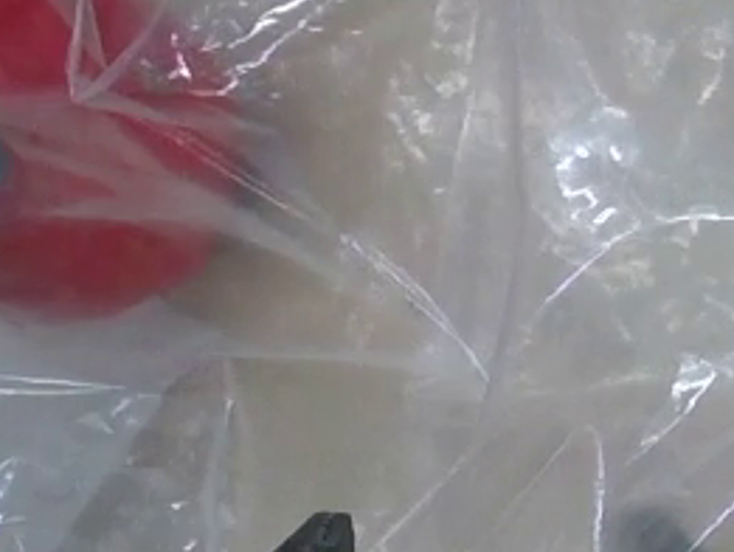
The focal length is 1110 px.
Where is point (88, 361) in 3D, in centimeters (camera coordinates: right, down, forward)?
(-6.2, 2.0, 25.4)

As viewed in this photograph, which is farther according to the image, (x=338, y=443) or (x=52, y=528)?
(x=52, y=528)

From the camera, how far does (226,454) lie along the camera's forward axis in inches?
9.74

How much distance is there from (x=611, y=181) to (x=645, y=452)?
0.051m

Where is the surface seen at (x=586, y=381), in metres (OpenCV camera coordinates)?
(0.041, 0.020, 0.203)

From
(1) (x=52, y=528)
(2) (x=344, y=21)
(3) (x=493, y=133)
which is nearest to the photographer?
(3) (x=493, y=133)

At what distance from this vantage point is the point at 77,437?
260 mm

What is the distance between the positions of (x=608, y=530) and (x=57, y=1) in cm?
15.0

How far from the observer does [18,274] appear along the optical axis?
230 mm

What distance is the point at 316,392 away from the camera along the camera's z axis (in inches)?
9.29

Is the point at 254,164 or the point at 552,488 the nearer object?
the point at 552,488

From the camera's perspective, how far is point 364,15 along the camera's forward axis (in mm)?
241

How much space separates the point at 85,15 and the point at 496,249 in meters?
0.095

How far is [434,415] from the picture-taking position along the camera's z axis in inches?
8.63

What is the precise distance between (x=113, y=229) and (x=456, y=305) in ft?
0.228

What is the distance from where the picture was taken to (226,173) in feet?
0.776

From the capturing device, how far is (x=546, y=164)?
0.213 metres

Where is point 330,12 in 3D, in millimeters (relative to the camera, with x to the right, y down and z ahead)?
(-7, -55, 244)

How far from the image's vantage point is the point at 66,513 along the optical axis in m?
0.265

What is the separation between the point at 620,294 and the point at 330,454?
0.236ft

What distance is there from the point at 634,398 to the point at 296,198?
83 mm

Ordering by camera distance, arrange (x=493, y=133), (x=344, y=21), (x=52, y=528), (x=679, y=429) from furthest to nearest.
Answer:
(x=52, y=528), (x=344, y=21), (x=493, y=133), (x=679, y=429)

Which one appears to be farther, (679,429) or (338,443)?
(338,443)
